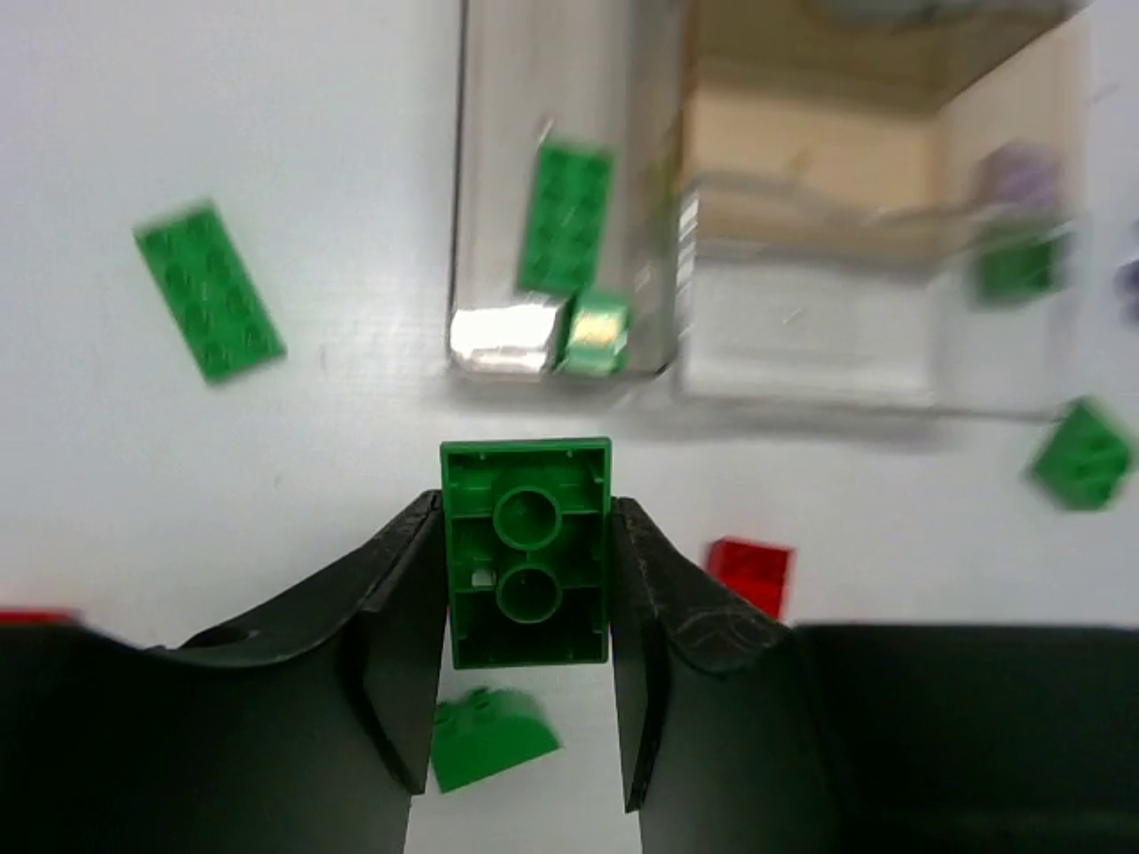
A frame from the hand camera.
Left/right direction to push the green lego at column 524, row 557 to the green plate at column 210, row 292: left.
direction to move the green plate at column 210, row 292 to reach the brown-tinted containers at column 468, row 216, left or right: right
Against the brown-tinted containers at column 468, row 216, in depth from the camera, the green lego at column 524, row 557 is closer.
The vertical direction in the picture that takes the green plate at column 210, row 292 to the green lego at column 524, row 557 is down.
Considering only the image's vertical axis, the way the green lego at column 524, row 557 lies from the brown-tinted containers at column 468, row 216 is down.
